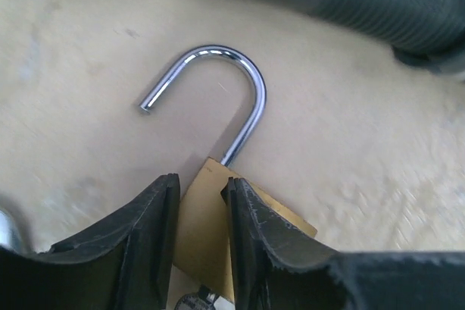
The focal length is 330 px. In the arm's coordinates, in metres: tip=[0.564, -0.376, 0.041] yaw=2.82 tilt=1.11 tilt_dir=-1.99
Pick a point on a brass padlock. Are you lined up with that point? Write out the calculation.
Brass padlock: at (202, 249)
Where the gripper would land if it went straight down: (201, 184)
Gap right in the image ≈ 0.000 m
Gap up in the image ≈ -0.029 m
Image right, in the arm's axes = (cos(yaw), sin(yaw)) = (cos(2.82), sin(2.82)) = (-0.949, 0.316)
Image up, in the arm's axes = (-sin(yaw), cos(yaw)) = (-0.316, -0.949)
Move = gap right × image right + gap up × image up = 0.000 × (-0.949, 0.316) + (-0.029) × (-0.316, -0.949) = (0.009, 0.028) m
Goal = tip + move = (0.564, -0.376) + (0.009, 0.028) = (0.573, -0.348) m
Distance to move = √(0.009² + 0.028²) = 0.029 m
Lined up (within 0.02 m)? 0.029 ≥ 0.02, so no
